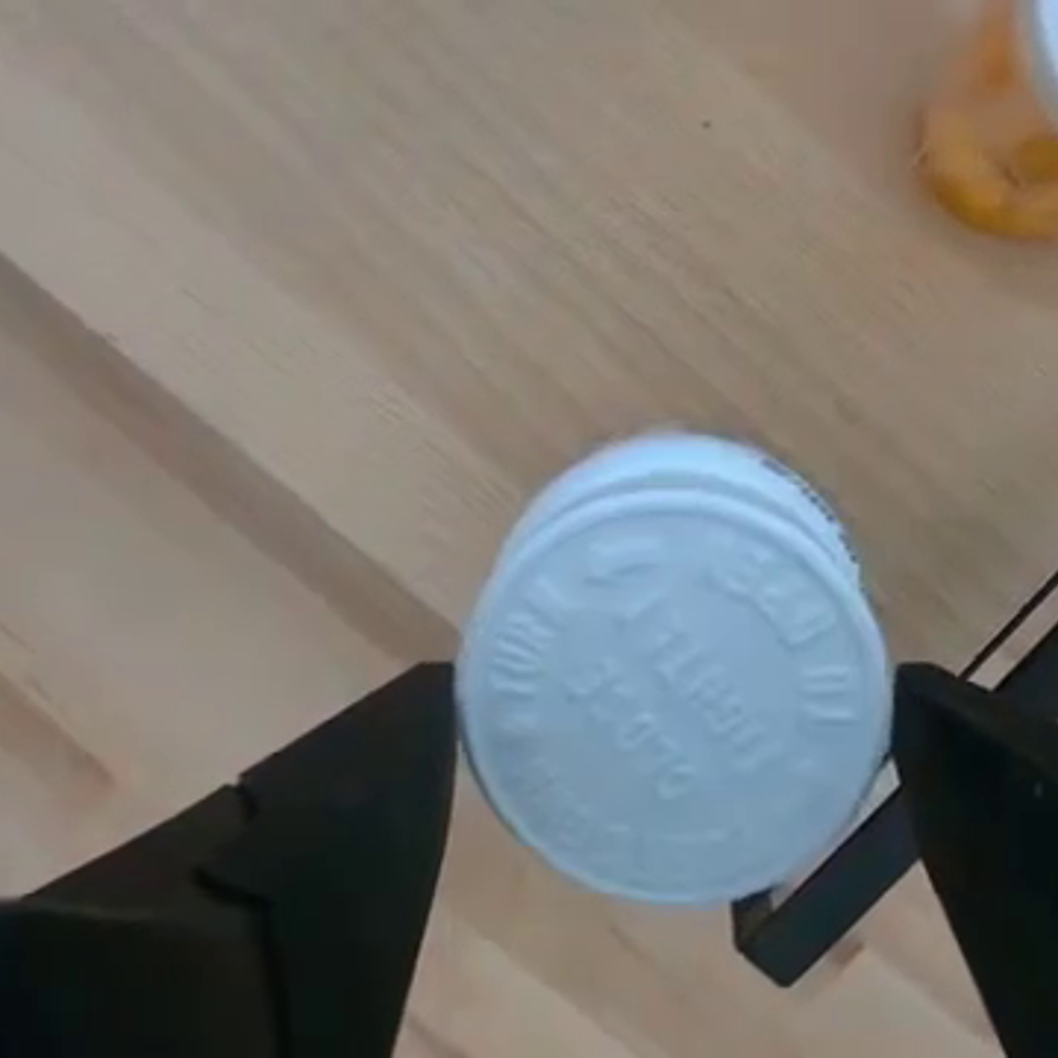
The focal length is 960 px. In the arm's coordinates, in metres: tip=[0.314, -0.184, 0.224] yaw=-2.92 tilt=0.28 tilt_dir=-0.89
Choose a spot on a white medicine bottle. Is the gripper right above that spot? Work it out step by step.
White medicine bottle: at (674, 692)
Where the gripper would land: (689, 700)
Offset right in the image ≈ -0.001 m
Offset up in the image ≈ 0.003 m
Image right, in the arm's axes = (cos(yaw), sin(yaw)) = (cos(-2.92), sin(-2.92)) = (-0.976, -0.220)
Image up, in the arm's axes = (-sin(yaw), cos(yaw)) = (0.220, -0.976)
Move = offset right × image right + offset up × image up = -0.001 × (-0.976, -0.220) + 0.003 × (0.220, -0.976) = (0.002, -0.003) m
Goal = tip + move = (0.314, -0.184) + (0.002, -0.003) = (0.316, -0.187) m
Distance to move = √(0.002² + (-0.003)²) = 0.004 m
Lined up (within 0.02 m)? 0.004 < 0.02, so yes
